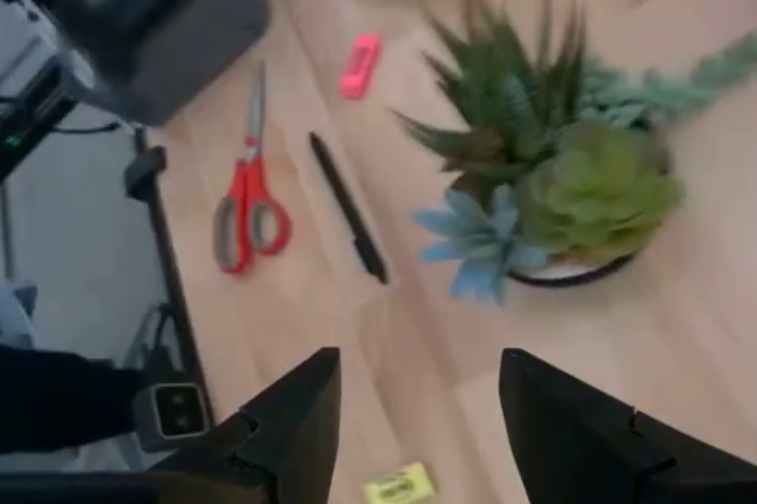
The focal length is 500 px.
Should a rope on the red-handled scissors near 252,217 be pulled rightwards to centre it in the frame?
A. yes
B. no
Answer: A
If things can only be pushed rightward in the camera's view, which of the yellow eraser near 397,489 or the red-handled scissors near 252,217 should be pushed to widen the gap between them?
A. the red-handled scissors
B. the yellow eraser
Answer: B
With pixel rows counted downward from the top edge, which has the larger row number, the red-handled scissors near 252,217 or the yellow eraser near 397,489?
A. the red-handled scissors
B. the yellow eraser
Answer: B
If you swept your eyes up from the bottom edge of the picture, which of the yellow eraser near 397,489 or the red-handled scissors near 252,217 would you come to first?
A. the red-handled scissors
B. the yellow eraser
Answer: B
